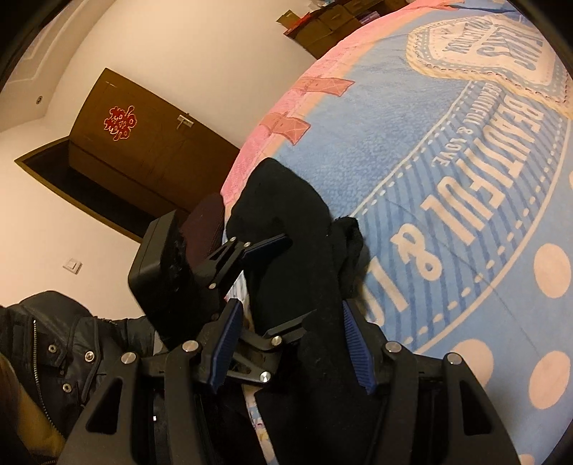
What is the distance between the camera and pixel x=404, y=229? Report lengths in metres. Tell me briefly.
0.139 metres from the camera.

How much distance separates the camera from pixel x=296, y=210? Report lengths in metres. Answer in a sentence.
It's roughly 0.220 metres from the lens.

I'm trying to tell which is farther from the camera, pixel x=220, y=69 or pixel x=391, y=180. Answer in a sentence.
Pixel x=220, y=69 is further.

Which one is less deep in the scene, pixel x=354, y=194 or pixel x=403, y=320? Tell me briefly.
Pixel x=403, y=320, by the look of it.

